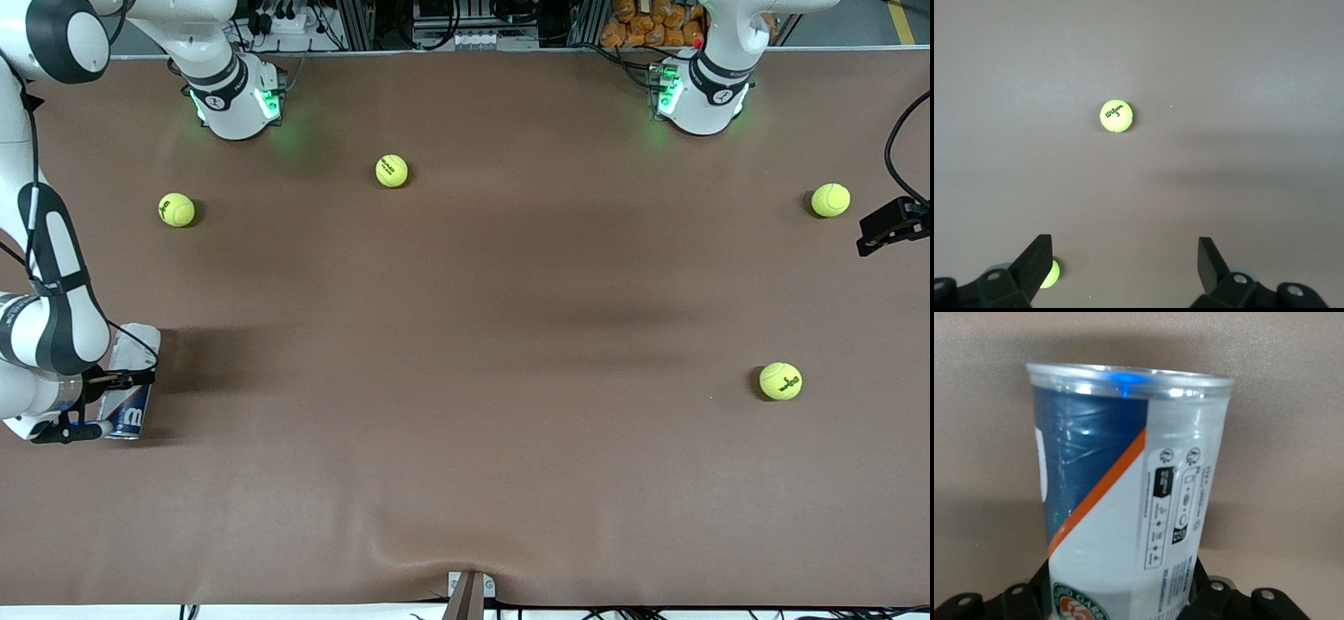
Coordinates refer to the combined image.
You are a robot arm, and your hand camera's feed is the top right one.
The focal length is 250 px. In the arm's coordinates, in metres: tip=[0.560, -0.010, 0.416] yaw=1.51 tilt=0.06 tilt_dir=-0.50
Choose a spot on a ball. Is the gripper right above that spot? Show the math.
Ball: at (1116, 115)
Where the gripper would land: (1141, 158)
Error right in the image ≈ -0.045 m
Error up in the image ≈ 0.096 m
Image right, in the arm's axes = (cos(yaw), sin(yaw)) = (cos(1.51), sin(1.51)) = (0.061, 0.998)
Image up, in the arm's axes = (-sin(yaw), cos(yaw)) = (-0.998, 0.061)
Move = error right × image right + error up × image up = -0.045 × (0.061, 0.998) + 0.096 × (-0.998, 0.061) = (-0.099, -0.039) m
Goal = tip + move = (0.560, -0.010) + (-0.099, -0.039) = (0.461, -0.049) m
Distance to move = √((-0.099)² + (-0.039)²) = 0.106 m
Lined up (within 0.02 m)? 0.106 ≥ 0.02, so no
